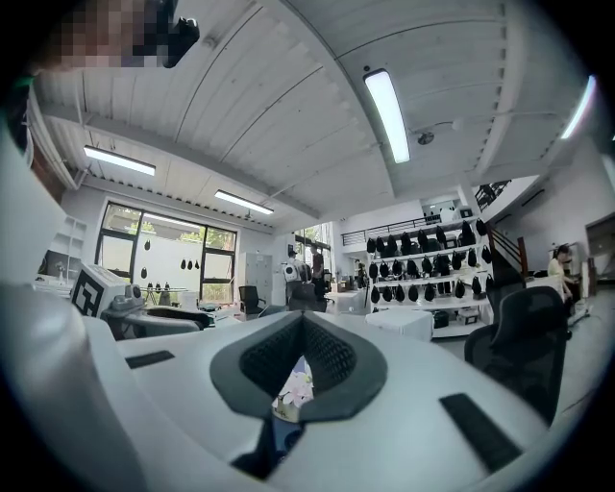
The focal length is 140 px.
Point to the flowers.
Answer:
[290,392]

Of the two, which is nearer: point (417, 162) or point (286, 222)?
point (417, 162)

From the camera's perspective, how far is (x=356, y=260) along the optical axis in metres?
7.451

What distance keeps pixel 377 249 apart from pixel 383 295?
79.0cm

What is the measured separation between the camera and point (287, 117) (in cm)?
132.8

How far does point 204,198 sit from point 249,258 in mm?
1850

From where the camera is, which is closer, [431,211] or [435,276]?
[435,276]

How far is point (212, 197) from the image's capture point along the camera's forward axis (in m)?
2.863

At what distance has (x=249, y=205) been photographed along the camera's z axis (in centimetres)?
253.1

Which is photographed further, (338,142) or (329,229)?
(329,229)

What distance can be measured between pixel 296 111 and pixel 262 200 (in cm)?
206.9

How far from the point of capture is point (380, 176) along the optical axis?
7.614ft

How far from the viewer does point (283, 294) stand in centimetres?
441.6

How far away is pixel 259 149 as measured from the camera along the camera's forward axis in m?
1.760

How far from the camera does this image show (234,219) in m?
3.919

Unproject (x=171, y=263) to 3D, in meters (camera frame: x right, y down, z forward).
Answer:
(-3.351, 0.525, 2.833)

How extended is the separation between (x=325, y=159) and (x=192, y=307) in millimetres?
3945

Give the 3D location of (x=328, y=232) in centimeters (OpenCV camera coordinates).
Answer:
(97.8, -47.5, 636.2)
